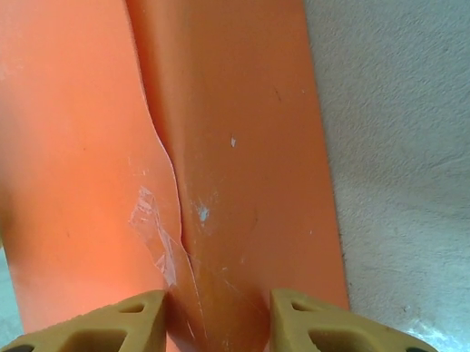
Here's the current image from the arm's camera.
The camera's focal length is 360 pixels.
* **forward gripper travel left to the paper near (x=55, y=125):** 5 cm
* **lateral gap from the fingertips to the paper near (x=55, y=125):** left: 6 cm
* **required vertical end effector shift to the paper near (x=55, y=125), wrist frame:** up: 3 cm
